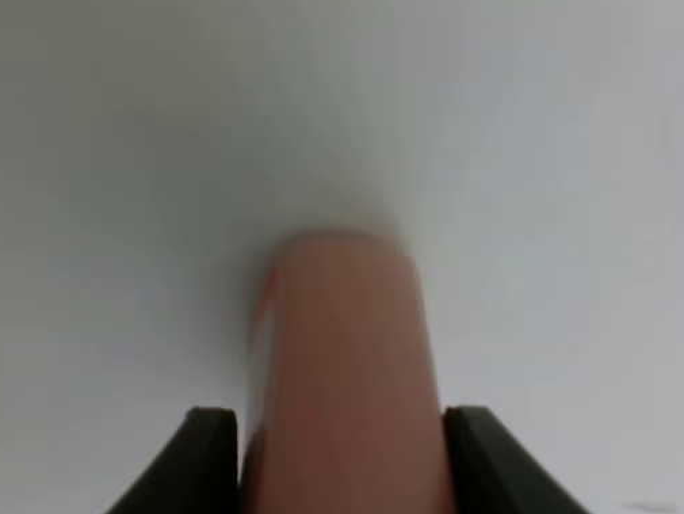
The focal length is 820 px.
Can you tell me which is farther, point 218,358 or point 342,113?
point 218,358

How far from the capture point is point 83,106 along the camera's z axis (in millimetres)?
133

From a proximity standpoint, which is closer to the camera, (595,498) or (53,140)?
(53,140)

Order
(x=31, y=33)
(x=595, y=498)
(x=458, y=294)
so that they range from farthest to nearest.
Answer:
(x=595, y=498) → (x=458, y=294) → (x=31, y=33)

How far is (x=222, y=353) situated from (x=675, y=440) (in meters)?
0.090

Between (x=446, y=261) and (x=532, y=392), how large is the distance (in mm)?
33

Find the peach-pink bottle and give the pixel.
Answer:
(342,369)

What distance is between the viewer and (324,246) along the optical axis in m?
0.139

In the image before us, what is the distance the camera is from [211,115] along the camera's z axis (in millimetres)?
135

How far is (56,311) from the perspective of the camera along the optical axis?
15.0cm

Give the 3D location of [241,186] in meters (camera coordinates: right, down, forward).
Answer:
(-0.017, -0.012, 0.140)

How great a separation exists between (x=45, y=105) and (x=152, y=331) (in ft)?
0.148

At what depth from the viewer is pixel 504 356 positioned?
15.7cm

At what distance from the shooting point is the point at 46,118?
134mm

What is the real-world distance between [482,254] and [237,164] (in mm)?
46

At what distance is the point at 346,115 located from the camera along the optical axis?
0.135m

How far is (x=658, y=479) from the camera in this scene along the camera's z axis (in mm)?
171

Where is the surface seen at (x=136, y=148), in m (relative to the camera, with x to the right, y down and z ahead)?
(-0.035, -0.018, 0.137)
